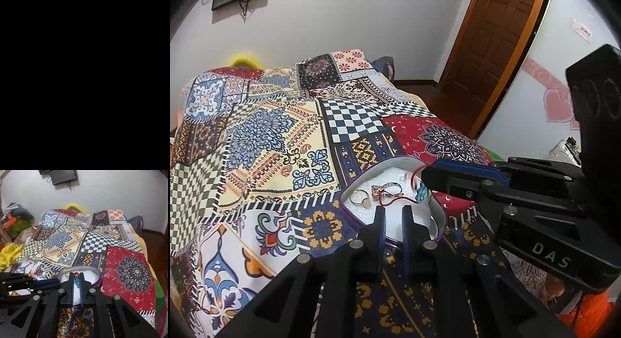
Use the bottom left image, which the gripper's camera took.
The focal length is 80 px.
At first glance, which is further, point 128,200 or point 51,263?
point 128,200

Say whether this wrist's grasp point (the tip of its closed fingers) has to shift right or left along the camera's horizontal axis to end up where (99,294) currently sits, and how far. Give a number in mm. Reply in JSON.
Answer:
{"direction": "right", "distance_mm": 30}

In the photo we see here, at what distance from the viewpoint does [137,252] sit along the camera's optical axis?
9.85 inches

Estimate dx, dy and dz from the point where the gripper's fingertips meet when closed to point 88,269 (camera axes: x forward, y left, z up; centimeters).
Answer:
(5.7, -2.4, 0.2)

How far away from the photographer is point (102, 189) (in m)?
0.899

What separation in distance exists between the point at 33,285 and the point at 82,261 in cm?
15.5

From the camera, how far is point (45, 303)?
57mm

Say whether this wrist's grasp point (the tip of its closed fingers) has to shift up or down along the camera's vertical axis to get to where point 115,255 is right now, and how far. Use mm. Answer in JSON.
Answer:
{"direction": "up", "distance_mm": 33}

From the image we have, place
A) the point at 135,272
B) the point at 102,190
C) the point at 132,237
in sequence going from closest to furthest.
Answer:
the point at 135,272, the point at 132,237, the point at 102,190

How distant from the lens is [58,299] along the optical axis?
63mm

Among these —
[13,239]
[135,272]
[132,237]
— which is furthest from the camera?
[13,239]

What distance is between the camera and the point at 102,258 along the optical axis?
0.743 feet

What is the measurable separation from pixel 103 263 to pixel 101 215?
1.635 feet

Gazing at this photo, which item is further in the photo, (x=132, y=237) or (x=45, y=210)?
(x=45, y=210)

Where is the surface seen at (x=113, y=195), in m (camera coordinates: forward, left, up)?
(0.934, -0.486, 0.912)

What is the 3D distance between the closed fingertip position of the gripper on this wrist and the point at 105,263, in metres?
0.114

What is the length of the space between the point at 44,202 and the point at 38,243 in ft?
3.913

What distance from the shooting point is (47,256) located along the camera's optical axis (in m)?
0.255

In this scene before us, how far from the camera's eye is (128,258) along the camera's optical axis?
0.210 metres

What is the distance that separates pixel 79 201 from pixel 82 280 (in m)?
1.338

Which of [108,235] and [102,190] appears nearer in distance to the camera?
[108,235]

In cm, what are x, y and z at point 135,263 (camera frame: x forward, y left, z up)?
(19.4, -14.8, -2.6)

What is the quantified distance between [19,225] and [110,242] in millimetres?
1635

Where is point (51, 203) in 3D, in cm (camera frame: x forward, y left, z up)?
(112.3, 54.5, 91.4)

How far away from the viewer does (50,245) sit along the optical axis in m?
0.307

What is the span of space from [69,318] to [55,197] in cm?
149.9

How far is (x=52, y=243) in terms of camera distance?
317 mm
